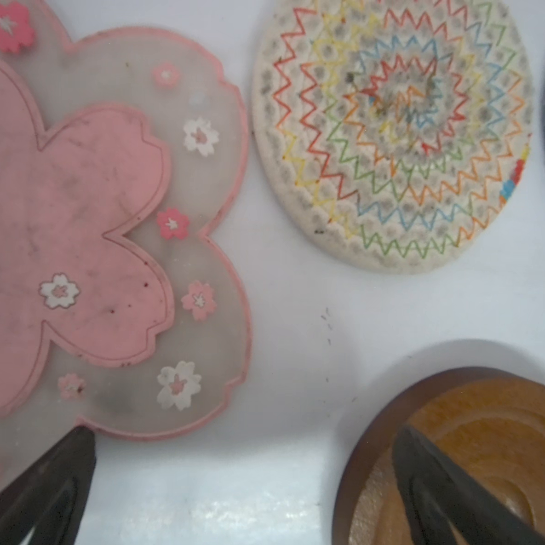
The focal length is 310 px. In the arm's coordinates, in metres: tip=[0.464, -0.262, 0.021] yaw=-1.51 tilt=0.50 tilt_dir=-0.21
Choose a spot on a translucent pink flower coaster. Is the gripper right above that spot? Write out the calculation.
Translucent pink flower coaster: pixel (25, 167)
Where the gripper would land: (237, 431)
Error right in the picture ≈ -0.063 m
Error up in the picture ≈ 0.079 m
Picture right, in the arm's axes = (cos(yaw), sin(yaw)) = (cos(-1.51), sin(-1.51)) = (0.061, -0.998)
Picture up, in the arm's axes = (-sin(yaw), cos(yaw)) = (0.998, 0.061)
Move = error right * picture right + error up * picture up = -0.063 * (0.061, -0.998) + 0.079 * (0.998, 0.061) = (0.075, 0.068) m
Target = tip + move = (0.464, -0.262) + (0.075, 0.068) = (0.539, -0.194) m
Length of the move = sqrt(0.075^2 + 0.068^2) = 0.101 m
Lined up (within 0.02 m)? 0.101 >= 0.02, so no
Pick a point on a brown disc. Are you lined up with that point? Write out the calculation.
Brown disc: pixel (510, 430)
Where the gripper would land: (237, 431)
Error right in the picture ≈ 0.095 m
Error up in the picture ≈ -0.002 m
Picture right, in the arm's axes = (cos(yaw), sin(yaw)) = (cos(-1.51), sin(-1.51)) = (0.061, -0.998)
Picture up, in the arm's axes = (-sin(yaw), cos(yaw)) = (0.998, 0.061)
Move = error right * picture right + error up * picture up = 0.095 * (0.061, -0.998) + (-0.002) * (0.998, 0.061) = (0.004, -0.095) m
Target = tip + move = (0.464, -0.262) + (0.004, -0.095) = (0.468, -0.357) m
Length of the move = sqrt(0.004^2 + (-0.095)^2) = 0.095 m
Lined up (within 0.02 m)? 0.095 >= 0.02, so no
